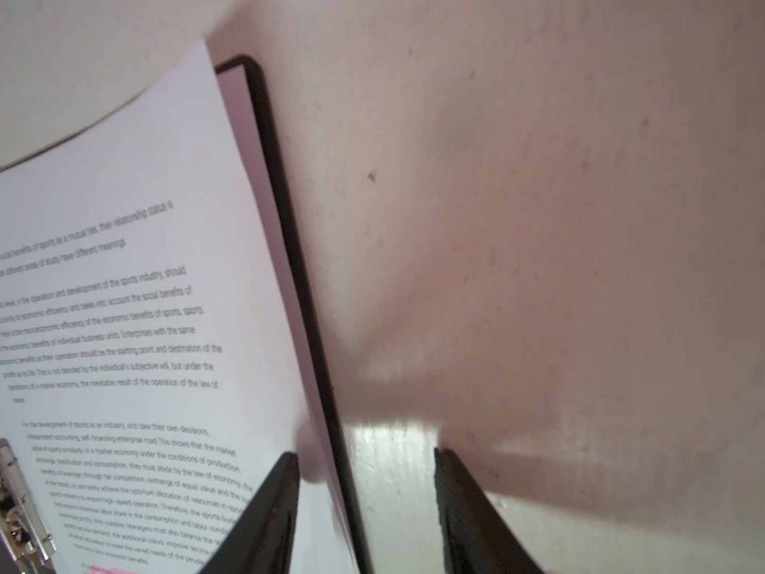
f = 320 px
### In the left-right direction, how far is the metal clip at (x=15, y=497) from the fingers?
Left 17.9 centimetres.

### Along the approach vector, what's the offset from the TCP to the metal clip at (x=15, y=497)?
4.2 centimetres.

